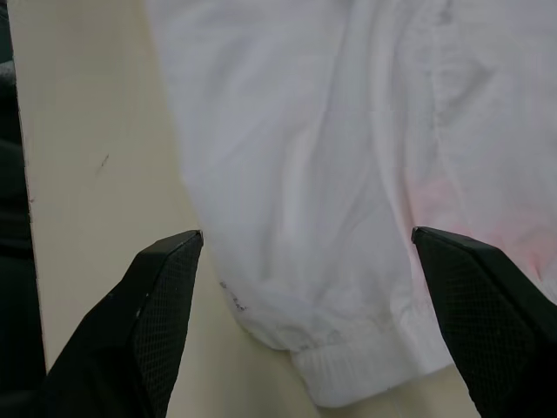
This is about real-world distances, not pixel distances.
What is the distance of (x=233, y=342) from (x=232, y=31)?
0.669ft

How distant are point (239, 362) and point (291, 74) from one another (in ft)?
0.595

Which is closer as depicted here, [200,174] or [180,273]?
[180,273]

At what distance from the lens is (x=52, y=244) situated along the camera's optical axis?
0.613 ft

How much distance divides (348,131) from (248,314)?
12.7 centimetres

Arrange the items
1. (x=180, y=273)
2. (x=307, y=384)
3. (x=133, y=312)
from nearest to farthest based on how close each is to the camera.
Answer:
(x=133, y=312)
(x=180, y=273)
(x=307, y=384)

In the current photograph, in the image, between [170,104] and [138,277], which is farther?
[170,104]

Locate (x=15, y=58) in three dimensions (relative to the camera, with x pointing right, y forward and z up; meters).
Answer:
(-0.175, 0.229, 0.102)

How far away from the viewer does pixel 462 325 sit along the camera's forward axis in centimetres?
7.6

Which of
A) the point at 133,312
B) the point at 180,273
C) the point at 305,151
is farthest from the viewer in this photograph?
the point at 305,151

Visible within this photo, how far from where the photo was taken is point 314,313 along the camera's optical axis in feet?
0.536

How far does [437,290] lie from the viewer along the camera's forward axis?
8.9 centimetres

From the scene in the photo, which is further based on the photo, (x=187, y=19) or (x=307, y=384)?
(x=187, y=19)

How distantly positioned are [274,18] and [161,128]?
120 mm

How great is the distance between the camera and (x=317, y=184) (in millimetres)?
199

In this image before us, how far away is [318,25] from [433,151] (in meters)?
0.128

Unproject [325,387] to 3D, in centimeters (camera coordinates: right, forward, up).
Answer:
(2.3, 15.4, -8.0)

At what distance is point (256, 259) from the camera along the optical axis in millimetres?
178

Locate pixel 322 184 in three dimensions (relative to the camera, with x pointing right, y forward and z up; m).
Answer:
(0.028, 0.199, 0.015)

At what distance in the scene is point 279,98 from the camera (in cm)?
22.3

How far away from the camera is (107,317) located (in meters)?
0.061

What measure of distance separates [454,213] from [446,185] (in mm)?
18

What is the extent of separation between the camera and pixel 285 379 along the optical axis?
16.1 centimetres
